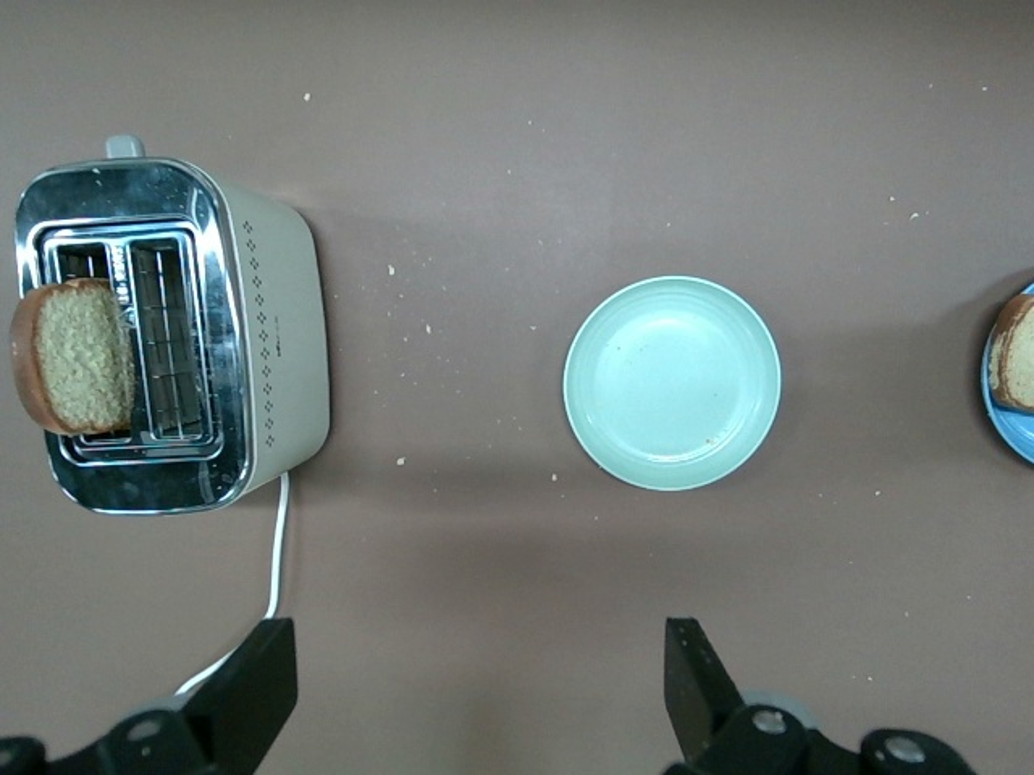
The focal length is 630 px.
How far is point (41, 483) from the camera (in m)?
0.638
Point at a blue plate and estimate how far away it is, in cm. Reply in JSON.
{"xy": [672, 362], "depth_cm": 58.6}
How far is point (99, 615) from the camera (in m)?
0.654
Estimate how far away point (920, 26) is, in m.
0.548
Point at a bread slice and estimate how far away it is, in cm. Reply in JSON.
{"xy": [70, 338], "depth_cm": 41.1}
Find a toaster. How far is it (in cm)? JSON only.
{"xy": [205, 262], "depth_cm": 42.0}
